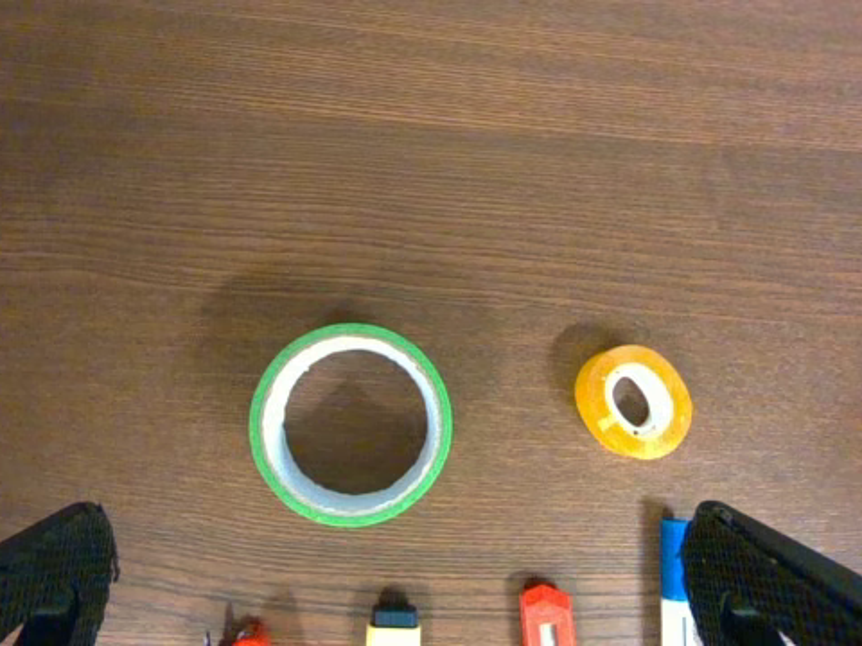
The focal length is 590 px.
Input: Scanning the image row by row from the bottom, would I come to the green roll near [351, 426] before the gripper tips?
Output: no
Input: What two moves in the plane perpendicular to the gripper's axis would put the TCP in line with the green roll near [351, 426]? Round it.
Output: left 3 cm and down 11 cm
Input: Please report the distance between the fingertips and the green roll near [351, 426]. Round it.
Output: roughly 22 cm
